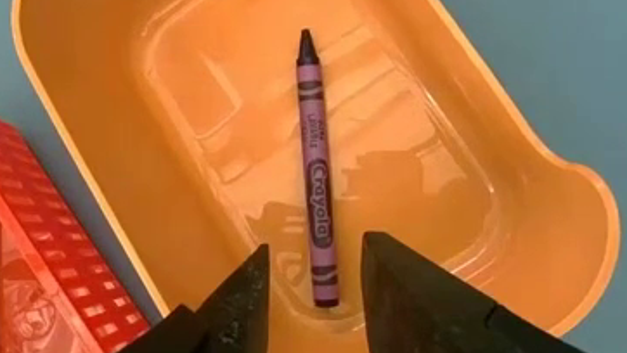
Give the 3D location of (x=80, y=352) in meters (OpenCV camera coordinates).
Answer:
(-0.089, 0.067, 0.205)

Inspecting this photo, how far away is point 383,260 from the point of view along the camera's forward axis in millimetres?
93

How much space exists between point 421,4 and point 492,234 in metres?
0.078

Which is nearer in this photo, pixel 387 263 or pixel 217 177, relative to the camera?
pixel 387 263

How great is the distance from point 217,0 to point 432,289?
151mm

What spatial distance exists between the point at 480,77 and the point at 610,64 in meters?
0.063

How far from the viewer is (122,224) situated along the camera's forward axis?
5.61 inches

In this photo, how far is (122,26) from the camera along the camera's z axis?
0.622 feet

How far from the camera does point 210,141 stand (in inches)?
7.84

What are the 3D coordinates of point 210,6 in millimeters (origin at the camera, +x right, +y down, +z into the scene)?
(-38, -62, 199)

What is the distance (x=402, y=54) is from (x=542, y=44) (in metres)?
0.045

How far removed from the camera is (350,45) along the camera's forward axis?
7.64 inches

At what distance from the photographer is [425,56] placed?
18.1 centimetres

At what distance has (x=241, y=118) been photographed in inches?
7.80

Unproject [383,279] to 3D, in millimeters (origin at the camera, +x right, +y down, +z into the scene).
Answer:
(11, 16, 91)

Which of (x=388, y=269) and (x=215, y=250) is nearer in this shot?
(x=388, y=269)

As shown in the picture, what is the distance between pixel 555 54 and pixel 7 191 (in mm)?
178

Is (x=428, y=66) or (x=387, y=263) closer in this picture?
(x=387, y=263)

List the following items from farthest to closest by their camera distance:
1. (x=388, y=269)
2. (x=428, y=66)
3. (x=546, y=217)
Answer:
(x=428, y=66), (x=546, y=217), (x=388, y=269)

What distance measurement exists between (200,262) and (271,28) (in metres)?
0.086

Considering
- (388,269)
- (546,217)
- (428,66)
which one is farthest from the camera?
(428,66)

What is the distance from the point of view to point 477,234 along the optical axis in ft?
0.620

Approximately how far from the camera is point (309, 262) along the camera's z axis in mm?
195
